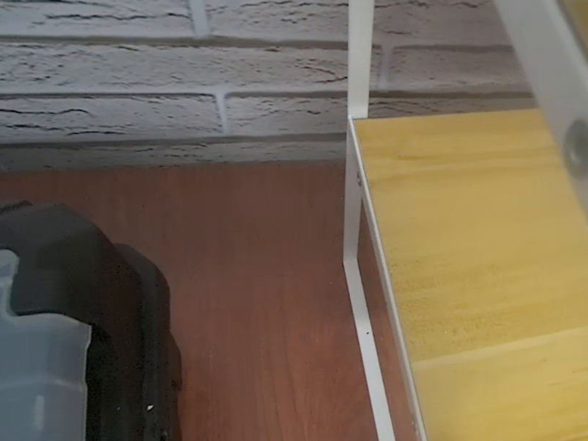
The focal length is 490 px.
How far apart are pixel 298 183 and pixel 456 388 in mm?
288

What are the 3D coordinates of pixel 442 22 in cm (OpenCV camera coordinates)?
(11.7, -14.3, 37.7)

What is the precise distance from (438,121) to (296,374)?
0.206 metres

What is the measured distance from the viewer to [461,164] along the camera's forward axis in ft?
0.866

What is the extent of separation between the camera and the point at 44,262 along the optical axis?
0.231 metres

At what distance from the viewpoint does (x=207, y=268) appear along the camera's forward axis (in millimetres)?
428

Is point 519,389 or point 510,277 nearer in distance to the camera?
point 519,389

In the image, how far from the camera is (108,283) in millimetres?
254

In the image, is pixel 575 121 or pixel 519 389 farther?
pixel 519 389

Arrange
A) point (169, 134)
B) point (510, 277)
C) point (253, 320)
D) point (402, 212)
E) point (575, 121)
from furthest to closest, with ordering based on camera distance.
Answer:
point (169, 134), point (253, 320), point (402, 212), point (510, 277), point (575, 121)

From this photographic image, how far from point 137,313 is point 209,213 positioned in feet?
0.601

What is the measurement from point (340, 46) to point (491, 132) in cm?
16.3

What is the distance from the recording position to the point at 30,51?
0.406 metres

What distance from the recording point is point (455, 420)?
196 mm

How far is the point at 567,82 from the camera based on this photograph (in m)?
0.063

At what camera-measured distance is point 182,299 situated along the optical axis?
16.36 inches

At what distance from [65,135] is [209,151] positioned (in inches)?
4.17

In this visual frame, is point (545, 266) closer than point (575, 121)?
No

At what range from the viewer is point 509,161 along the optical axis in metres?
0.262

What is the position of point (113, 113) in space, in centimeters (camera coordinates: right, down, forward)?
(-13.2, -7.6, 44.9)

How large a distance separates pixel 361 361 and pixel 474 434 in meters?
0.186

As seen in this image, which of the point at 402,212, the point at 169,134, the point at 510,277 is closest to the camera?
the point at 510,277

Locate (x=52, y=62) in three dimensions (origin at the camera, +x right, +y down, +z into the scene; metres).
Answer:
(-0.158, -0.101, 0.414)
